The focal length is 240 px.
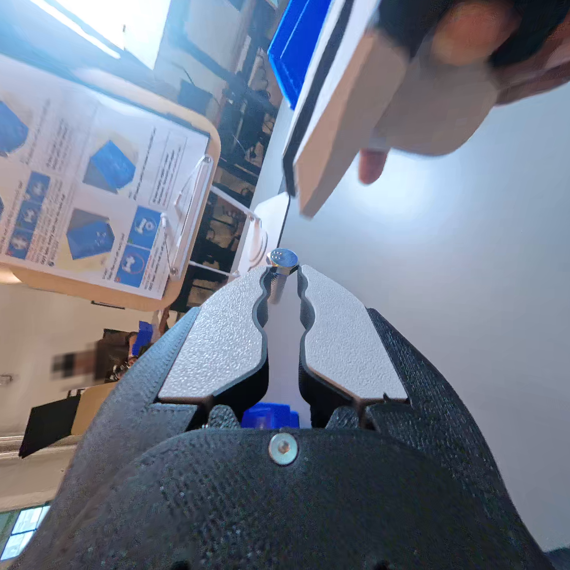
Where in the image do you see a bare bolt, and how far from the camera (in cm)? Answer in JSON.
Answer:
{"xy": [279, 277], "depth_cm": 13.5}

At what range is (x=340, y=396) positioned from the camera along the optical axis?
6.5cm

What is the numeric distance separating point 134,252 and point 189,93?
2.421m

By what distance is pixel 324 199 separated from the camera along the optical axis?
0.312ft

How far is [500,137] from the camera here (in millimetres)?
192

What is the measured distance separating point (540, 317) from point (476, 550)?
0.172 meters

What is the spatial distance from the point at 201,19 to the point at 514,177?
5.007 m

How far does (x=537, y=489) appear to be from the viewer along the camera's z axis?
0.133m

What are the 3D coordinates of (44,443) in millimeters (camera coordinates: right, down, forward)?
(-1441, 946, 1431)

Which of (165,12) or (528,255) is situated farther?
(165,12)

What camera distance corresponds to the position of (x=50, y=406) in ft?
4.684

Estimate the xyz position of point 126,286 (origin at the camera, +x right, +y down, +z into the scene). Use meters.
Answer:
(-0.249, 0.002, 0.376)

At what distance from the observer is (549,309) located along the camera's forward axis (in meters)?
0.147

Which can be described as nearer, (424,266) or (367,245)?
(424,266)

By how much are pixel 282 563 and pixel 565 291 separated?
7.99 inches

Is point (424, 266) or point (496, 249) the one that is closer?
point (496, 249)

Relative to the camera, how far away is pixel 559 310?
0.144 meters

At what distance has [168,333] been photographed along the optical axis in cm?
8.3
